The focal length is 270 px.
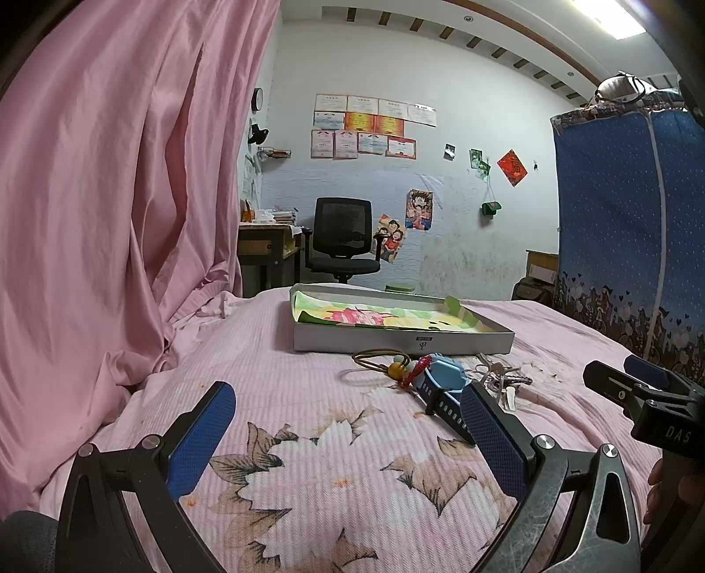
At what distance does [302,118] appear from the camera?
1.928 metres

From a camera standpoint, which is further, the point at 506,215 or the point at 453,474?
the point at 506,215

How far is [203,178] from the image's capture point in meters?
0.764

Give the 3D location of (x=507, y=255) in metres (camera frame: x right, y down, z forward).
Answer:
(1.639, -0.535, 2.410)

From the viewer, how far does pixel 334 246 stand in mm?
2051

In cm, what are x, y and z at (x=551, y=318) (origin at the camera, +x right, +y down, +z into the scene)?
(57.4, 2.9, 61.1)

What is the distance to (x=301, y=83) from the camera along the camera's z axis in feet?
5.981

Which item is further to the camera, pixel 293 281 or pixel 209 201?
pixel 293 281

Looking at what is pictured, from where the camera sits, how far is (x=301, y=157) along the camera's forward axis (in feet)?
6.640

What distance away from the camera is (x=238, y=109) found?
83.8 centimetres

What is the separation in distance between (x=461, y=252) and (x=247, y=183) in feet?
6.355

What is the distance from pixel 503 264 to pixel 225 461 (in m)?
2.886

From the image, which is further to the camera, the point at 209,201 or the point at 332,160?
the point at 332,160

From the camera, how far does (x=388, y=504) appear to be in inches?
4.69

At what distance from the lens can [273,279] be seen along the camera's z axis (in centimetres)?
114.2

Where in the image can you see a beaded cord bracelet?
[388, 364]

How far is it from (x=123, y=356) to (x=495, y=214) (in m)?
2.848

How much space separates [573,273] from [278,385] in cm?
161.2
